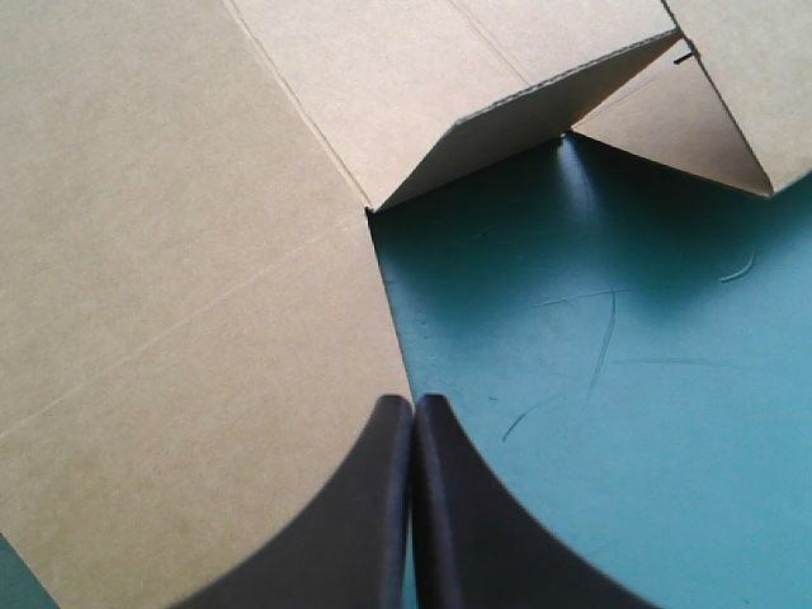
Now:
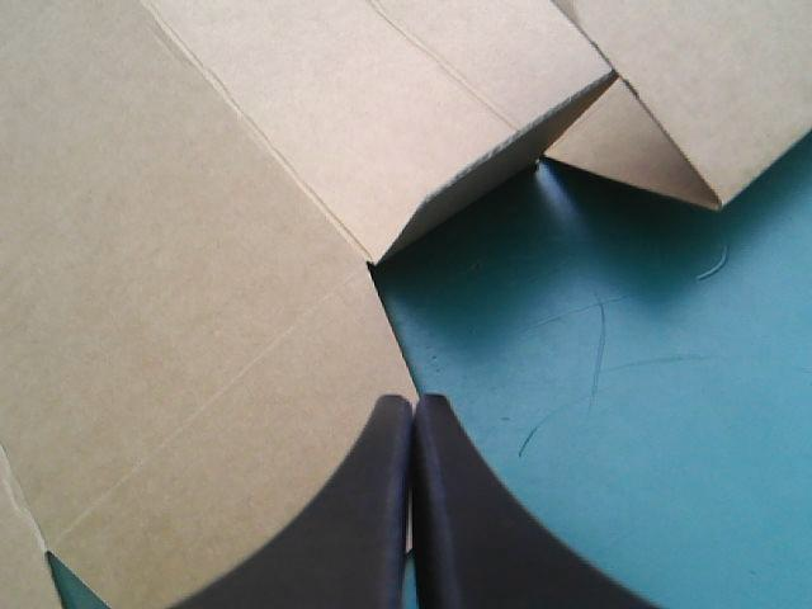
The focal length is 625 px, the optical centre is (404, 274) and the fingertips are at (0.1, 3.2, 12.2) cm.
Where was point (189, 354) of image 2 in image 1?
[150, 279]
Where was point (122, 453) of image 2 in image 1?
[56, 375]
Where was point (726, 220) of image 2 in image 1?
[759, 222]
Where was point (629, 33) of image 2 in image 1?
out of view
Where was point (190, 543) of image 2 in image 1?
[117, 485]
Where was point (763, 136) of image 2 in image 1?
out of view
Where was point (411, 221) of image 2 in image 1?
[421, 165]
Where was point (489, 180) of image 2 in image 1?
[513, 141]
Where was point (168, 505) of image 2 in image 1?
[98, 439]
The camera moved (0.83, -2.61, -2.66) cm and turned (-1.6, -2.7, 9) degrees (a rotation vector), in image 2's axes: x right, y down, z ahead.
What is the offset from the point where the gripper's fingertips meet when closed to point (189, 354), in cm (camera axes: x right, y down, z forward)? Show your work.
In image 1: (150, 279)
Lens distortion: small
With the camera's turn undone = (150, 279) rotated by (1.6, 2.7, -9) degrees = (186, 298)
Disparity in y = 298 − 354 = -56 px
Pixels from centre = 298 − 274 = 24 px
Depth = (focal length × move down − pixels from centre × move ahead) / disparity = (625 × (-2.61) − 24 × (-2.66)) / (-56) = (-1631.25 − (-63.84)) / (-56) = -1567.41 / (-56) = 28.0 cm
Right of the camera ≈ -9.5 cm
Down from the camera ≈ 3.5 cm
From the fingertips = (right, down, depth) − fingertips = (-9.5, 3.5, 28.0) − (0.1, 3.2, 12.2) = (-9.6, 0.3, 15.8) cm
Between the fingers? no
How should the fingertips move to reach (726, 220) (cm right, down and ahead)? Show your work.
In image 1: (759, 222)
Lens distortion: small
With the camera's turn undone = (759, 222) rotated by (1.6, 2.7, -9) degrees = (786, 144)
Disparity in y = 144 − 220 = -76 px
Pixels from centre = 144 − 274 = -130 px
Depth = (focal length × move down − pixels from centre × move ahead) / disparity = (625 × (-2.61) − (-130) × (-2.66)) / (-76) = (-1631.25 − 345.8) / (-76) = -1977.05 / (-76) = 26.0 cm
Right of the camera ≈ 13.2 cm
Down from the camera ≈ -2.3 cm
From the fingertips = (right, down, depth) − fingertips = (13.2, -2.3, 26.0) − (0.1, 3.2, 12.2) = (13.1, -5.5, 13.8) cm
Between the fingers? no
